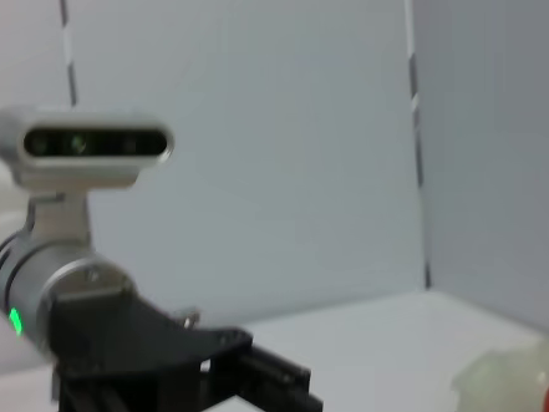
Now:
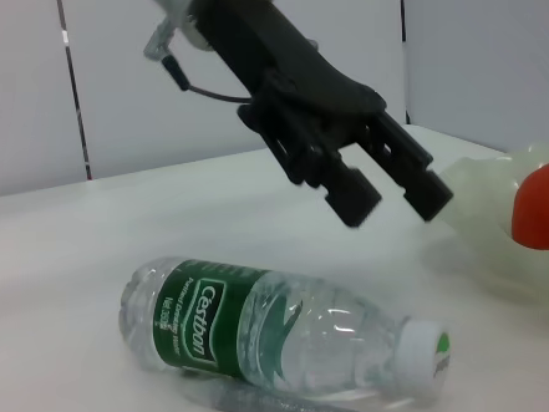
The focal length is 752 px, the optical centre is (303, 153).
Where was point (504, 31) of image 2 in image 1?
[523, 203]
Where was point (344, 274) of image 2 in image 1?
out of view
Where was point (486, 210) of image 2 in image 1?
[516, 409]
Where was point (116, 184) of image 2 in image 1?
hidden
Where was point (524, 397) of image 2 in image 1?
out of view
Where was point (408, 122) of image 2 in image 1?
[428, 284]
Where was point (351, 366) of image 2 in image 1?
out of view
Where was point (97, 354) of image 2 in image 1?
out of view
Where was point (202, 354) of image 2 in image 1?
out of view
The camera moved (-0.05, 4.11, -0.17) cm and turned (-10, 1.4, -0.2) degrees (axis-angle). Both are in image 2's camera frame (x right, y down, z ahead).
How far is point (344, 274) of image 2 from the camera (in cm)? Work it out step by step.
In image 1: out of view, so can't triangulate
Estimated depth: about 53.4 cm
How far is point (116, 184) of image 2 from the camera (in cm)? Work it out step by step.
In image 1: hidden, so can't triangulate
Estimated depth: about 81.1 cm
